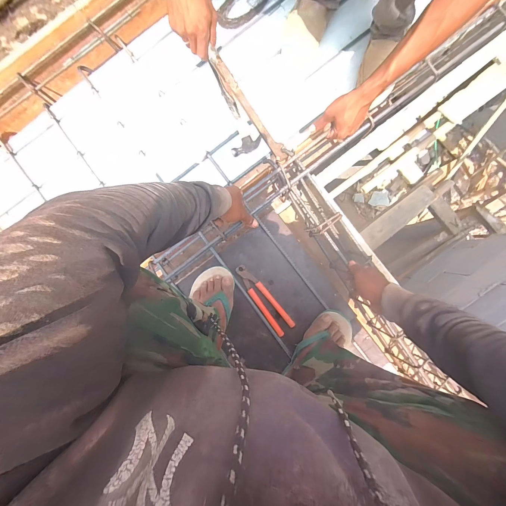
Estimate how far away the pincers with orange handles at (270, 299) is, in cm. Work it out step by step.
Opposite edges: (235, 268), (283, 333)
True size: about 22.2 cm
Apparent size = sqrt((283 - 235)^2 + (333 - 268)^2) = 81 px
Focal length: about 250 px
Distance from the camera = focal length * true size / apparent size = 250 * 22.2 / 81 = 68.5 cm
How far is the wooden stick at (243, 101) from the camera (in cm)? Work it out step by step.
Opposite edges: (208, 53), (285, 160)
True size: about 31.4 cm
Apparent size = sqrt((285 - 208)^2 + (160 - 53)^2) = 132 px
Distance from the camera = focal length * true size / apparent size = 250 * 31.4 / 132 = 59.5 cm
